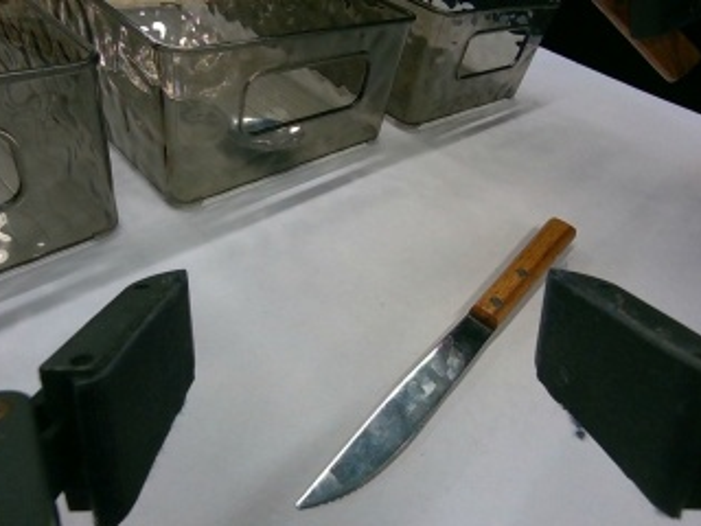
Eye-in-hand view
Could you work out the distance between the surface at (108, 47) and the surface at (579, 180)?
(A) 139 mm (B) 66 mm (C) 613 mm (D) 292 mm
D
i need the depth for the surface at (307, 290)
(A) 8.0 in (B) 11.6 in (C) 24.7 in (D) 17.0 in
A
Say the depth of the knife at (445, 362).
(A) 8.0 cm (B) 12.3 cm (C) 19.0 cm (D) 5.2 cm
C
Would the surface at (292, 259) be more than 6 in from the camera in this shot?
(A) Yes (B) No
A
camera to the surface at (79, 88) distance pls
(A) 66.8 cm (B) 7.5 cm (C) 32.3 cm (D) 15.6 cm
D
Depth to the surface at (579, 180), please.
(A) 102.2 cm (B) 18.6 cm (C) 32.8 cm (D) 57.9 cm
C
